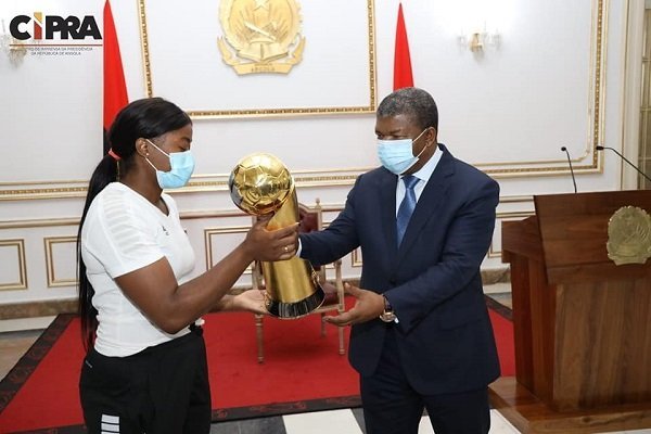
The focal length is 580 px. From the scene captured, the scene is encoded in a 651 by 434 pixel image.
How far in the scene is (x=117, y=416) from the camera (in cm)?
145

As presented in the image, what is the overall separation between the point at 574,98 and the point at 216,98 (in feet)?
10.5

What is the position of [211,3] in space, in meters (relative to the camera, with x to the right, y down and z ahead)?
(-0.93, -1.73, 4.74)

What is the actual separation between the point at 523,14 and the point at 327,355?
3.45 m

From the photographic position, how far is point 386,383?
1.78 meters

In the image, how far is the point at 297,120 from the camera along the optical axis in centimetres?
495

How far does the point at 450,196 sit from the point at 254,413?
186 cm

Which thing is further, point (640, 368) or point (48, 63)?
point (48, 63)

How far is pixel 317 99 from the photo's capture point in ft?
16.3

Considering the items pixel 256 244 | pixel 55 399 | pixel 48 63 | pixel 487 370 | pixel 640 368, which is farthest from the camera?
pixel 48 63

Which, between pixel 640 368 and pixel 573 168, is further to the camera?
pixel 573 168

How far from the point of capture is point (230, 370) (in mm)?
3611

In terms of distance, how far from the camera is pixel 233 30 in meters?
4.79

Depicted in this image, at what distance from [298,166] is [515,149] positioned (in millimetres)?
1972

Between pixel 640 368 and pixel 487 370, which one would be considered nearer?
pixel 487 370

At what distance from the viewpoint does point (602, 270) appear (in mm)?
2479

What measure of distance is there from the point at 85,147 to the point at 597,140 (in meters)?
4.49

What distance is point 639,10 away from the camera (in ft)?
17.0

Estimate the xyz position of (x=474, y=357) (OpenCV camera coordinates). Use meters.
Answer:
(0.44, 0.41, 1.71)

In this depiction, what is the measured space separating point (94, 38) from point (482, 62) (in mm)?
3252

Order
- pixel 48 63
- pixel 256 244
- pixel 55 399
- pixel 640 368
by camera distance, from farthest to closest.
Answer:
pixel 48 63 > pixel 55 399 > pixel 640 368 > pixel 256 244

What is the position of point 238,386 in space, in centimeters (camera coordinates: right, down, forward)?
(-50, 98, 337)

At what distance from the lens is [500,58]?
16.9 ft
